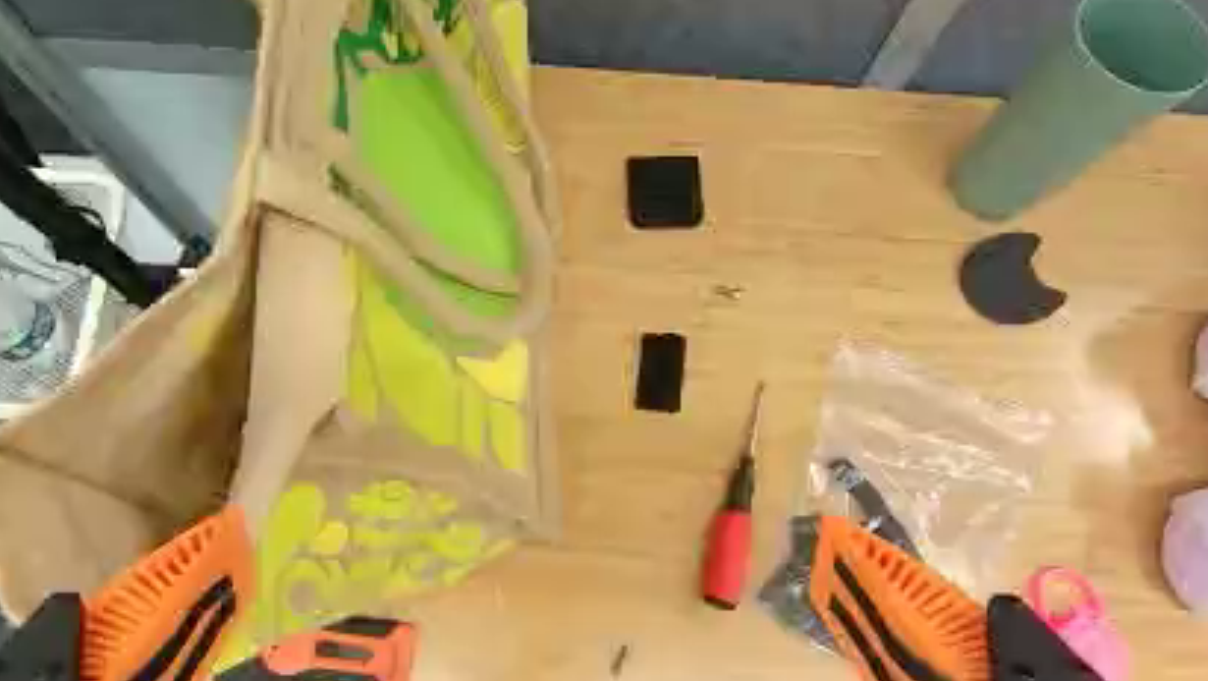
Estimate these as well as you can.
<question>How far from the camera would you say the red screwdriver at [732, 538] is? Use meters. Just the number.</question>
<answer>0.479</answer>
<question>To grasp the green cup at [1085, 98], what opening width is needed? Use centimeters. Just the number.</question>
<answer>7.6</answer>
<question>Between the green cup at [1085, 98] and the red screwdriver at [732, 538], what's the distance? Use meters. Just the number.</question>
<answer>0.359</answer>
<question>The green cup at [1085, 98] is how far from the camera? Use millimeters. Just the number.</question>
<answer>441</answer>
